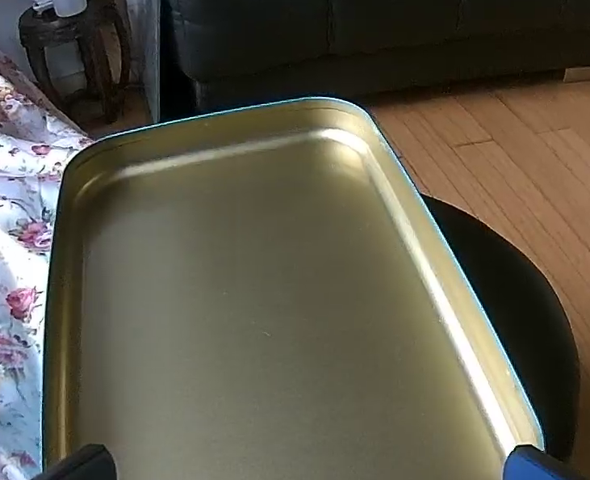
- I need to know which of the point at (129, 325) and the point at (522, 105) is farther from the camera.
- the point at (522, 105)
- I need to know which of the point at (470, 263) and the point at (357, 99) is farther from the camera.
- the point at (357, 99)
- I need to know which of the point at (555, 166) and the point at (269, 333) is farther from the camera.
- the point at (555, 166)
